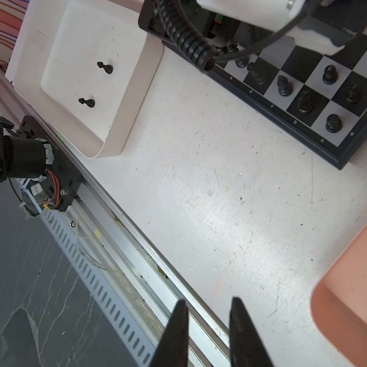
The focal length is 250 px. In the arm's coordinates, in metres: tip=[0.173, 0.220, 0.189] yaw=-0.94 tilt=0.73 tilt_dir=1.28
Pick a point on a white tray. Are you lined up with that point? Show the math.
White tray: pixel (125, 101)
Where the gripper would land, going straight down: (287, 239)
Gap right in the image: about -0.190 m
Gap up in the image: about 0.154 m
Image right, in the arm's axes = (cos(yaw), sin(yaw)) = (cos(-0.94), sin(-0.94)) = (0.590, -0.808)
Image up, in the arm's axes = (-sin(yaw), cos(yaw)) = (0.808, 0.590)
Move = gap right * image right + gap up * image up = -0.190 * (0.590, -0.808) + 0.154 * (0.808, 0.590) = (0.012, 0.244) m
New position = tip + move = (0.173, 0.220) + (0.012, 0.244) = (0.185, 0.464) m
Length of the move = sqrt(0.012^2 + 0.244^2) = 0.244 m
Lined up (within 0.02 m)? 0.244 >= 0.02, so no
